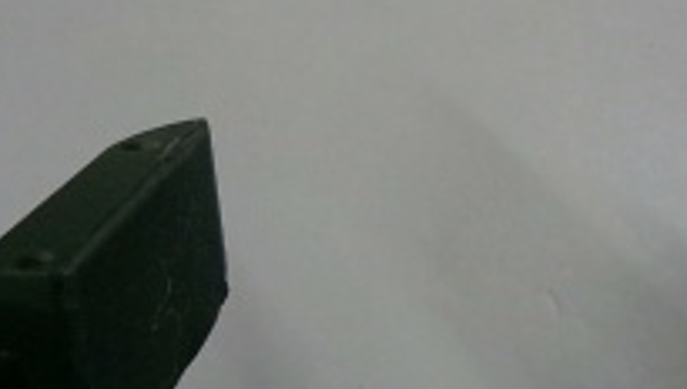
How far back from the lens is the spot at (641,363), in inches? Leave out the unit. 4.7
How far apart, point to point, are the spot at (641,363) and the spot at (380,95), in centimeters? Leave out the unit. 8.1
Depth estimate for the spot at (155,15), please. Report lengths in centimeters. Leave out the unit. 20.7
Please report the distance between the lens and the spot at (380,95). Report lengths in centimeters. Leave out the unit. 16.5
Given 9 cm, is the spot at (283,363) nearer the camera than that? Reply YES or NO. NO
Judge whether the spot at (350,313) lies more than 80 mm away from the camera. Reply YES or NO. YES
